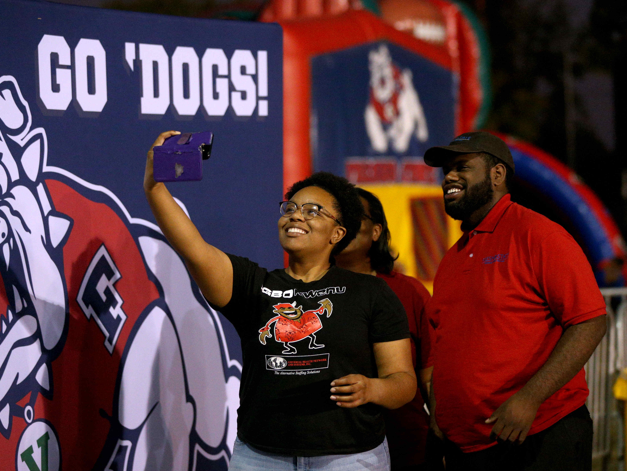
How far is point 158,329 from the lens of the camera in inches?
273

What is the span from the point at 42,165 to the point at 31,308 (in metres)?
0.64

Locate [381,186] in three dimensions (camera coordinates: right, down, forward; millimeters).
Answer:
(708, -511, 15142)

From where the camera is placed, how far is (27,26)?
247 inches

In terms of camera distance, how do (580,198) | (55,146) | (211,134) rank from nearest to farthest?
(211,134), (55,146), (580,198)

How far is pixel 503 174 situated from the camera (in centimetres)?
573

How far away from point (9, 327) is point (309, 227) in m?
1.60

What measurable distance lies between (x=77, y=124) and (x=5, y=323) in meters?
0.98

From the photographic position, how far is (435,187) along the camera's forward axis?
52.5 ft

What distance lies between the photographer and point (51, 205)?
6453 mm

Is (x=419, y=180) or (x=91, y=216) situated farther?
(x=419, y=180)

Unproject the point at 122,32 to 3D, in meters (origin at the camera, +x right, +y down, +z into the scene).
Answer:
(-0.88, -0.93, 6.74)

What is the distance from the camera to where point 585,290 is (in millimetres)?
4941

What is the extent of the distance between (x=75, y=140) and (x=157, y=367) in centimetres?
117

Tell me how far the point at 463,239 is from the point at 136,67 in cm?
190

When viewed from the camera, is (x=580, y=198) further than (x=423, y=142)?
Yes

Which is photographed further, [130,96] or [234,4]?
[234,4]

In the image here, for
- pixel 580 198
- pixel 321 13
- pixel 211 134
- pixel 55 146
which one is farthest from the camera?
pixel 580 198

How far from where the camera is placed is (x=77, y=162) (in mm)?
6555

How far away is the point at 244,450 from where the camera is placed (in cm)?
504

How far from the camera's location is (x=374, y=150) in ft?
48.4

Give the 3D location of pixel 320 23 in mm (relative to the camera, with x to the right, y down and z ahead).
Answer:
(65, -1907, 13183)

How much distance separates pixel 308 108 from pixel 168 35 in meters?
6.18
